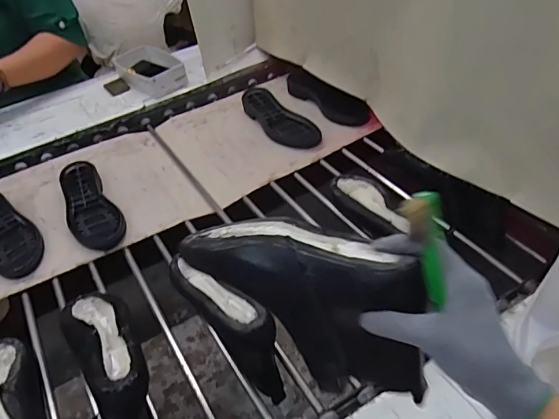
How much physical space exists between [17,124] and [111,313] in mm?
698

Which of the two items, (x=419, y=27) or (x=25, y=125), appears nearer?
(x=419, y=27)

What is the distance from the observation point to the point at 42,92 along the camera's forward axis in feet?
4.00

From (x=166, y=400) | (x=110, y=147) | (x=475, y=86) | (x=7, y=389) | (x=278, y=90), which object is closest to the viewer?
(x=7, y=389)

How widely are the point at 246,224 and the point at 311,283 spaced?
4.22 inches

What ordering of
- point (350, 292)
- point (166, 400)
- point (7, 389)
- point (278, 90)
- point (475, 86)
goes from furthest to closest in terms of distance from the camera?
point (278, 90) → point (166, 400) → point (475, 86) → point (7, 389) → point (350, 292)

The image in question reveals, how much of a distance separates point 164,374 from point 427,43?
2.296ft

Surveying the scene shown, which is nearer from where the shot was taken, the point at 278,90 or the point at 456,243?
the point at 456,243

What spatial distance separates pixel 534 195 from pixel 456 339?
384 mm

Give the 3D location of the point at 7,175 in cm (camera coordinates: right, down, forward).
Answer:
(-59.9, -7.4, 96.8)

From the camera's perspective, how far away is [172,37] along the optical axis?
8.730 feet

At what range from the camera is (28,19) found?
1.11 meters

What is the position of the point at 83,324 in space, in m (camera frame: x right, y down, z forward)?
(-0.262, 0.153, 0.586)

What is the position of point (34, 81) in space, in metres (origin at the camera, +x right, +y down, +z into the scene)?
(-0.613, -0.319, 1.101)

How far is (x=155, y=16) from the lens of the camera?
2.10 metres

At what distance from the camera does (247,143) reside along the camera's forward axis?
3.117ft

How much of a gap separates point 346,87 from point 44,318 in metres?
0.70

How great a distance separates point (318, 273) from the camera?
0.37 metres

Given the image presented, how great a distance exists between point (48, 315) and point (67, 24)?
78.6 centimetres

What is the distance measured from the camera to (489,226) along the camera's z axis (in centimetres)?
69.1

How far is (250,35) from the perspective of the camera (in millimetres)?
1213

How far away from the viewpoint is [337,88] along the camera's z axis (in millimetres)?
964

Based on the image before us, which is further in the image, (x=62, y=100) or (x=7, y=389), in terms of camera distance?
(x=62, y=100)
